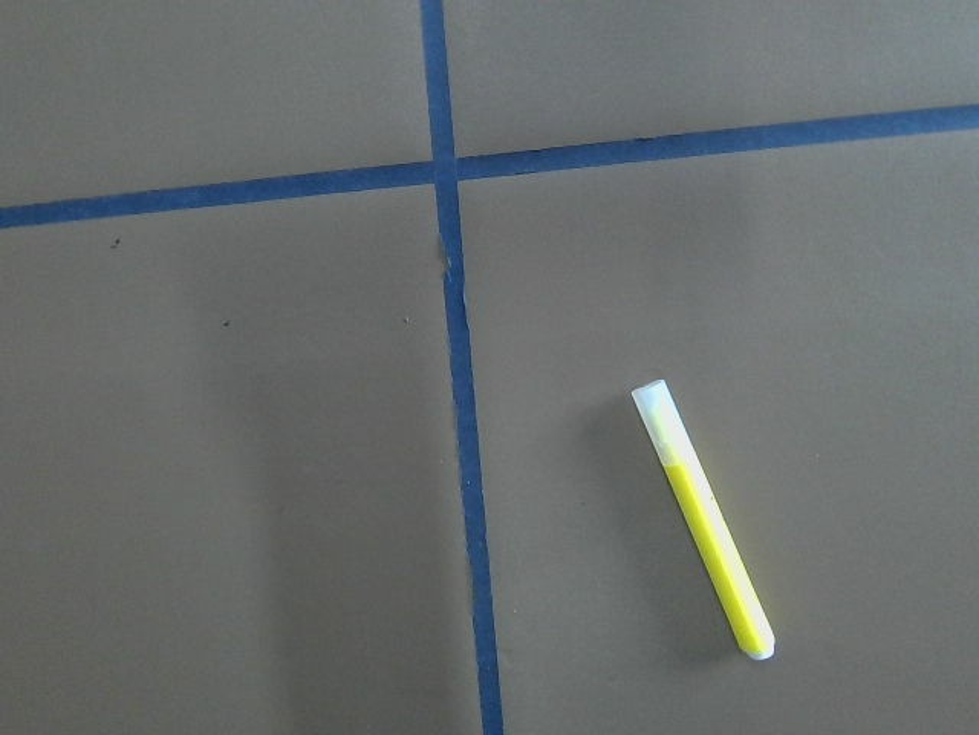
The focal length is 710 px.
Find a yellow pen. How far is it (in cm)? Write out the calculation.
Position in the image: (704, 519)
Endpoints: (647, 386), (764, 659)
Size in the image = √((764 − 647)² + (659 − 386)²) = 297 px
Physical size ≈ 13.7 cm
Depth = focal length × physical size / size in the image = 710 × 13.7 / 297 = 32.8 cm
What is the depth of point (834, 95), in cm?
30.4
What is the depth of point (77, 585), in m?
0.350
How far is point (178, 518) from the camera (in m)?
0.343
